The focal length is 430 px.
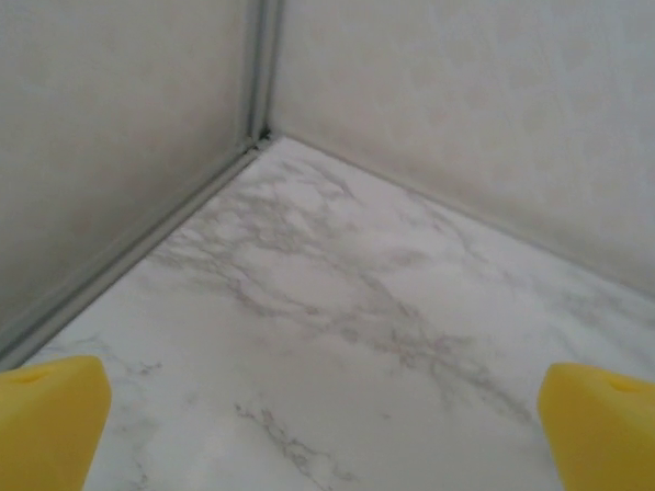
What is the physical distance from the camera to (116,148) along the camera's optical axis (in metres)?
0.376

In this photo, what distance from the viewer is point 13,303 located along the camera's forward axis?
1.086ft

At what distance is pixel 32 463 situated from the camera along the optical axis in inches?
2.79

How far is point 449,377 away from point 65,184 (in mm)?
351

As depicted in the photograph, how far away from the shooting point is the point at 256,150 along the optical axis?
54.4cm

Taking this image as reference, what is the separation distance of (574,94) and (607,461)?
1.402ft

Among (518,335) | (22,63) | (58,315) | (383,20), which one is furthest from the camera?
(383,20)

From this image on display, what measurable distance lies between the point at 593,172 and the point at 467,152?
5.05 inches

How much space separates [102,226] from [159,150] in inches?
3.77

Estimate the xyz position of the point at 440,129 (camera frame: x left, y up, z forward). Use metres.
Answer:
(-0.129, 0.132, 0.493)

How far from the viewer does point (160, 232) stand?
40.4 centimetres

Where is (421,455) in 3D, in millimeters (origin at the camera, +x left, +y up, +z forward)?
(-68, -151, 305)

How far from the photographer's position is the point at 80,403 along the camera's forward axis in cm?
8.4

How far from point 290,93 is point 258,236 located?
0.227 m

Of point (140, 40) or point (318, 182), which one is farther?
point (318, 182)

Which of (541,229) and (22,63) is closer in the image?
(22,63)

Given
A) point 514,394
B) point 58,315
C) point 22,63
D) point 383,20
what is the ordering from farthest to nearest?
point 383,20, point 514,394, point 58,315, point 22,63

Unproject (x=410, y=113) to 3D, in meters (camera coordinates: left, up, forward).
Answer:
(-0.096, 0.152, 0.496)

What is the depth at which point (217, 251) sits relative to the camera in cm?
39.7

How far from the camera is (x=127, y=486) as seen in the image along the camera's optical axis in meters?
0.254

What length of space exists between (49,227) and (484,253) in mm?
420

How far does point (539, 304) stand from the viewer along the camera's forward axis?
0.435m
